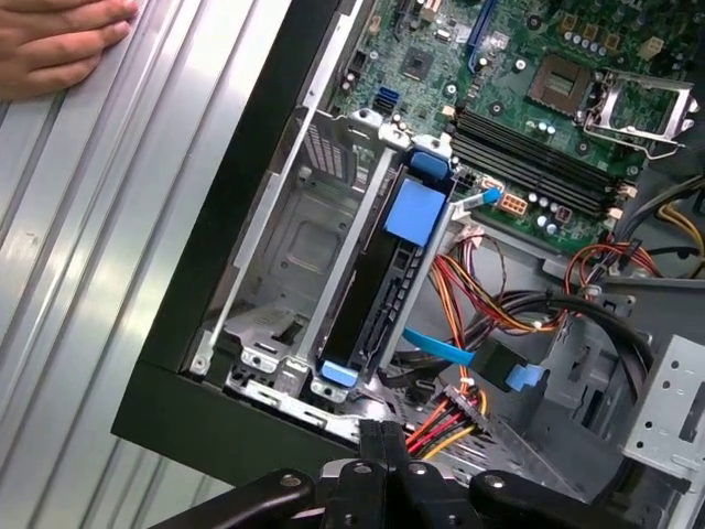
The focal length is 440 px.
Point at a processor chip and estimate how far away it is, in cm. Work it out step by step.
Location: (562, 82)
Edge pixels: (537, 74), (584, 95)
Apparent size = √((584 - 537)² + (95 - 74)²) = 51 px
True size ≈ 4.1 cm
Depth = focal length · true size / apparent size = 440 · 4.1 / 51 = 35.4 cm
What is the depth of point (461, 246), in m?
0.336
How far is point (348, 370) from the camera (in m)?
0.197
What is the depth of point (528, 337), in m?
0.354
